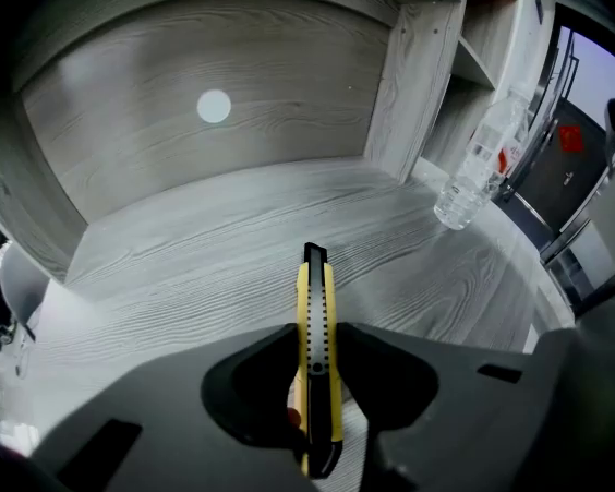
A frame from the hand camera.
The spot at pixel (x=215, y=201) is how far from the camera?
21.6 cm

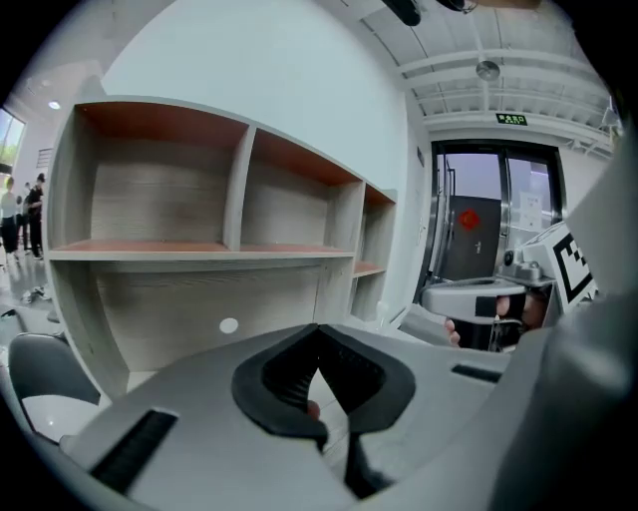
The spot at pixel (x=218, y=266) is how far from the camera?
30.2 cm

